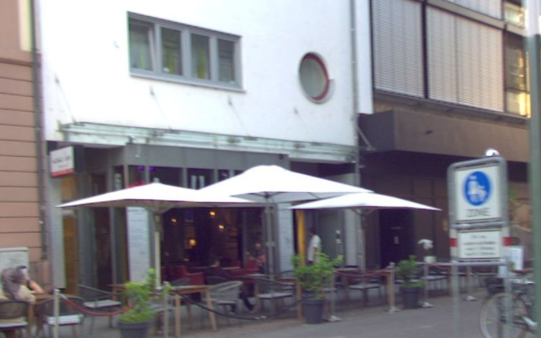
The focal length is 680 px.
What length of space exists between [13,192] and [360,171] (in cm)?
920

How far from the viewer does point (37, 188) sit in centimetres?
1257

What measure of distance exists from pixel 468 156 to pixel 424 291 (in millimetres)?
7386

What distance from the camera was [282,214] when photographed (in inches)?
653

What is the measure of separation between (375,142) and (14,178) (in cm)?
930

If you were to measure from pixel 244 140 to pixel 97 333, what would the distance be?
19.9 ft

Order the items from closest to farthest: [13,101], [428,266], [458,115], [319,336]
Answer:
[319,336] < [13,101] < [428,266] < [458,115]

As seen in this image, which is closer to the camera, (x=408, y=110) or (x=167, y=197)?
(x=167, y=197)

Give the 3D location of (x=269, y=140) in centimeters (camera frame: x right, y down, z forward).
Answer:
(0, -65, 1649)

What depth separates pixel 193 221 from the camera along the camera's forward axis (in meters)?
22.9

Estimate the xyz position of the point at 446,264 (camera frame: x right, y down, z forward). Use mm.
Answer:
(4586, 2409, 17141)

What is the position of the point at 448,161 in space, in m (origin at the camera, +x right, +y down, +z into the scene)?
(5.53, -0.21, 20.78)

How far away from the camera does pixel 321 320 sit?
1140 centimetres

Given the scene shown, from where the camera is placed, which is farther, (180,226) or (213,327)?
(180,226)

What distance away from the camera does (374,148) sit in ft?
58.8

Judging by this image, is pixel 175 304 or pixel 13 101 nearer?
pixel 175 304

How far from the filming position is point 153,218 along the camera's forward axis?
1141 centimetres

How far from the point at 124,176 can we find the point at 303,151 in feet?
14.8

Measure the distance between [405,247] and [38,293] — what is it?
12087mm

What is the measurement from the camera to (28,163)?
12.7 meters

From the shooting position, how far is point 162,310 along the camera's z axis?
10.2 metres

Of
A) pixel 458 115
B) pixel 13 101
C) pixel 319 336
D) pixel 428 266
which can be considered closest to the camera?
pixel 319 336

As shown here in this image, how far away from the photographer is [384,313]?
42.7 feet
